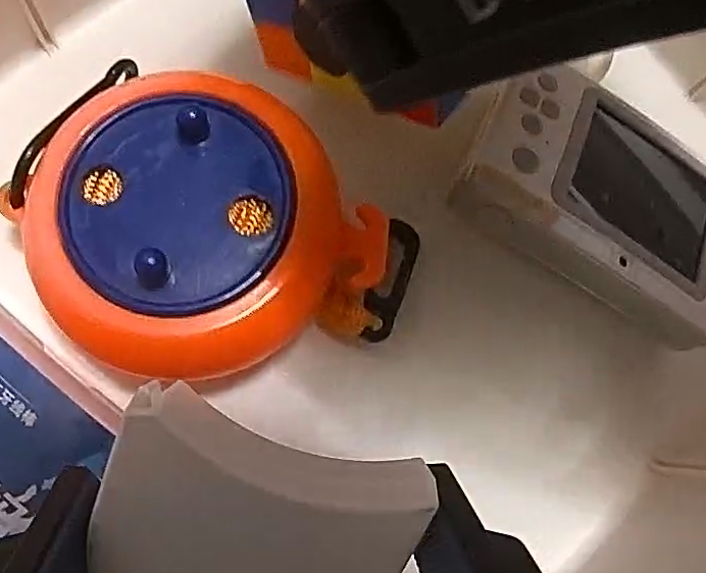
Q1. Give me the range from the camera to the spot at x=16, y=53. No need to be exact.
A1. Roughly 16 cm from the viewpoint.

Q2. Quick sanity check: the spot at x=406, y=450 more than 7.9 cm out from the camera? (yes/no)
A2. Yes.

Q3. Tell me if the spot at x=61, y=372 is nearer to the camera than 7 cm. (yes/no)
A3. No.

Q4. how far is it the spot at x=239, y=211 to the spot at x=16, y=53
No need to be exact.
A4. About 10 cm.

